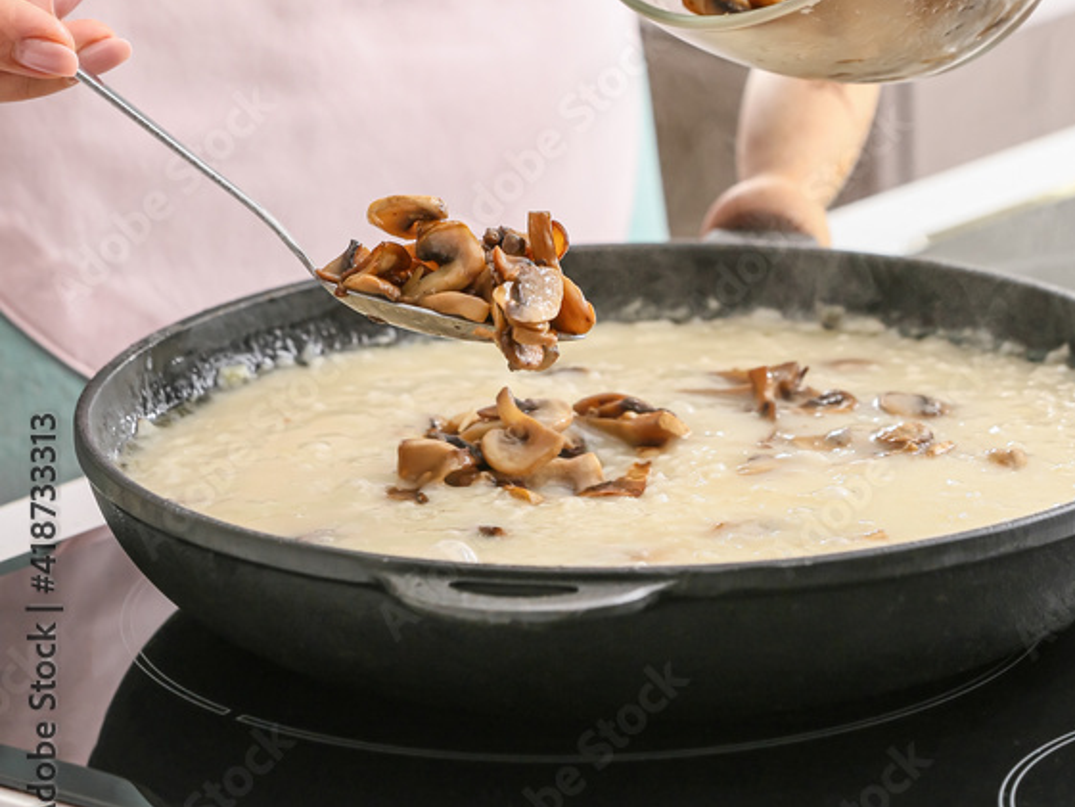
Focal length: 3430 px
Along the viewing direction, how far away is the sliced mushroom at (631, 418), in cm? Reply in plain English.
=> In this image, the depth of the sliced mushroom at (631, 418) is roughly 92.0 centimeters.
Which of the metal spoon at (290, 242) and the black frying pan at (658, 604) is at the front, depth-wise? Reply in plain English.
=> Between the metal spoon at (290, 242) and the black frying pan at (658, 604), the one more in the foreground is the black frying pan.
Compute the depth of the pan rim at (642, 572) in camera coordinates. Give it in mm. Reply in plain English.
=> The pan rim at (642, 572) is at a depth of 762 millimeters.
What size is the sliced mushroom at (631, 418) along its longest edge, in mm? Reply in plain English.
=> From one end to the other, the sliced mushroom at (631, 418) is roughly 31 millimeters.
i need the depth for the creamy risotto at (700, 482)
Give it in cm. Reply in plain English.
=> From the lens, the creamy risotto at (700, 482) is about 89.1 centimeters away.
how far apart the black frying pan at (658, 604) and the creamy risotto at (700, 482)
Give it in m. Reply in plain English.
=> Taking depth into account, the black frying pan at (658, 604) and the creamy risotto at (700, 482) are 0.124 meters apart.
